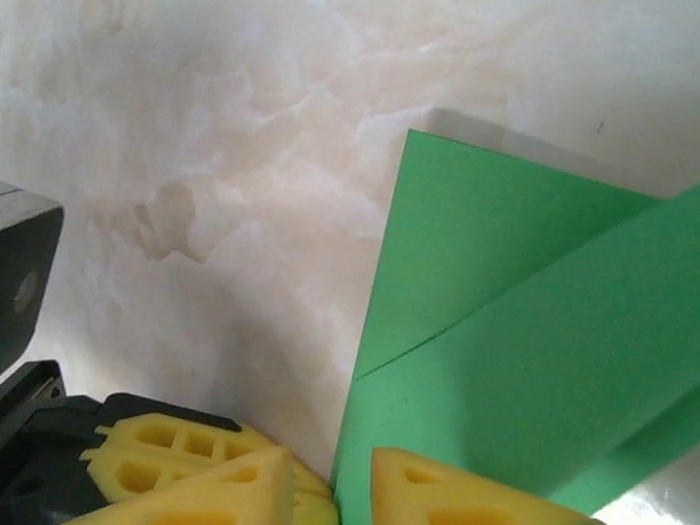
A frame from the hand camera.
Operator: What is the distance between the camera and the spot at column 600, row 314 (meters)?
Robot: Maybe 0.095 meters.
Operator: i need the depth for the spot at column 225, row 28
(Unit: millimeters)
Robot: It's roughly 158 millimeters from the lens.
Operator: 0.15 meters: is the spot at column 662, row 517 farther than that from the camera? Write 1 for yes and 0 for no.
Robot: 0
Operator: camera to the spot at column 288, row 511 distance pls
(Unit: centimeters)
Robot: Close to 8.5 centimeters.
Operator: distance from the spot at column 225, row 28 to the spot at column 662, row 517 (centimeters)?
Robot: Around 15.7 centimeters, point to point.
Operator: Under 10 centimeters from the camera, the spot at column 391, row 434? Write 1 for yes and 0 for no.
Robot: 0
